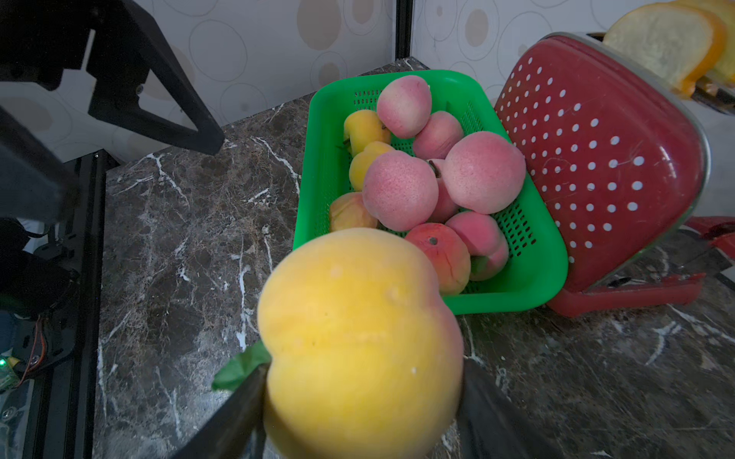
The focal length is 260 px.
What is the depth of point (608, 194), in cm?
21.5
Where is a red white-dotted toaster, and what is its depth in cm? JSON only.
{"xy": [596, 159], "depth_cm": 22.2}
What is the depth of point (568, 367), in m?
0.277
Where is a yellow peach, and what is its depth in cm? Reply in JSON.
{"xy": [358, 337], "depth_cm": 7.4}
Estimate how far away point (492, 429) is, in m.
0.072
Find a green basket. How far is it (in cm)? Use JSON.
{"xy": [551, 258], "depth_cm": 24.2}
